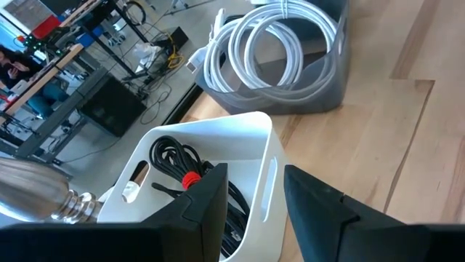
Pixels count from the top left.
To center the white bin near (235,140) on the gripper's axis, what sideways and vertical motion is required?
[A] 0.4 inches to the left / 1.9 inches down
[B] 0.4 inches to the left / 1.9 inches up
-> [A] 0.4 inches to the left / 1.9 inches down
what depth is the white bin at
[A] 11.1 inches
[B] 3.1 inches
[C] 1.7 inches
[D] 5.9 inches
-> [A] 11.1 inches
